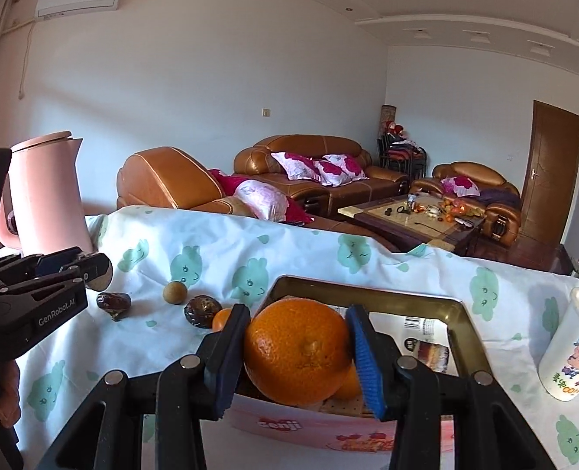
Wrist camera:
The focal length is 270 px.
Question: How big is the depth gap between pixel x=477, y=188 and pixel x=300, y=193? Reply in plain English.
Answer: Something like 0.73 m.

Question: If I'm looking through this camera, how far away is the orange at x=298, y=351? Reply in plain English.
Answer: Around 0.09 m.

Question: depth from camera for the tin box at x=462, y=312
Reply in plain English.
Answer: It's 0.22 m away.

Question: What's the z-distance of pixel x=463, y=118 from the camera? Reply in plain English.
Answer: That's 3.23 m.

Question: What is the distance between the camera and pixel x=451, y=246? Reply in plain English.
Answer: The depth is 1.30 m.

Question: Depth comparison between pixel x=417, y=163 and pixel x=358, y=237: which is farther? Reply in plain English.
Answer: Pixel x=417, y=163, it's more distant.

